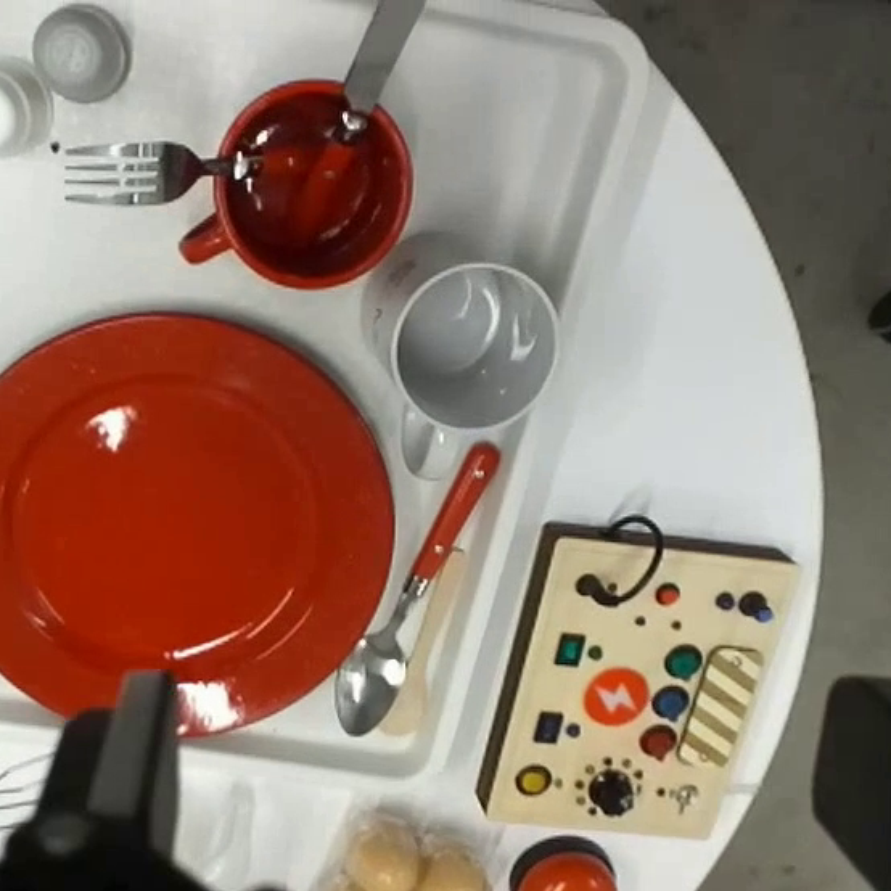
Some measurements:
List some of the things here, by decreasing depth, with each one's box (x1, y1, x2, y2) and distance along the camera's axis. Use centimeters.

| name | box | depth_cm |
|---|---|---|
| spoon with red handle | [335, 442, 502, 737] | 71.6 |
| wooden busy board | [478, 524, 798, 838] | 71.5 |
| white mug | [363, 233, 558, 478] | 62.5 |
| red mug | [180, 80, 413, 289] | 57.4 |
| metal fork | [64, 142, 259, 206] | 48.9 |

